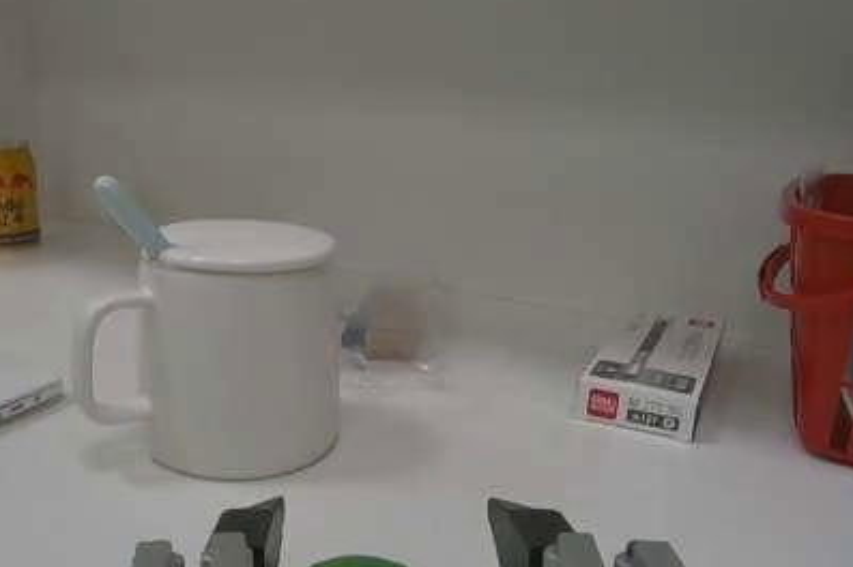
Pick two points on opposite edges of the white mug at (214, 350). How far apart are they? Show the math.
True size ≈ 11.0 cm
Opposite edges: (74, 350), (338, 350)
Apparent size = 338 - 74 = 264 px
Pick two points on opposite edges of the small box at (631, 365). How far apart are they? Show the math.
True size ≈ 6.0 cm
Opposite edges: (588, 356), (706, 381)
Apparent size = √((706 - 588)² + (381 - 356)²) = 121 px
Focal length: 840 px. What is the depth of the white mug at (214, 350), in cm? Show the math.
Depth = focal length · true size / apparent size = 840 · 11.0 / 264 = 35.0 cm
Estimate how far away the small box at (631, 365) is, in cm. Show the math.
Depth = focal length · true size / apparent size = 840 · 6.0 / 121 = 41.7 cm
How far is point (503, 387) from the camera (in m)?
0.463
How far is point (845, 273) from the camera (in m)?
0.352
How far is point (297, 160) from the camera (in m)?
0.698
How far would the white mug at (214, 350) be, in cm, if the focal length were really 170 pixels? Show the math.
Depth = focal length · true size / apparent size = 170 · 11.0 / 264 = 7.1 cm
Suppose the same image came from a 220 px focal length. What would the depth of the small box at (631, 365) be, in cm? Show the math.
Depth = focal length · true size / apparent size = 220 · 6.0 / 121 = 10.9 cm
